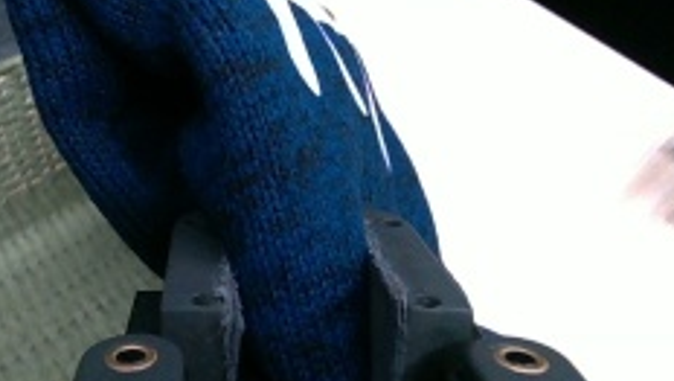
* **depth of the knit at (300, 306):** 8.7 cm
* **extra camera distance pixel (533, 260) compared to pixel (21, 120):** 12.9 cm
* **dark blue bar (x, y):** no dark blue bar in this image
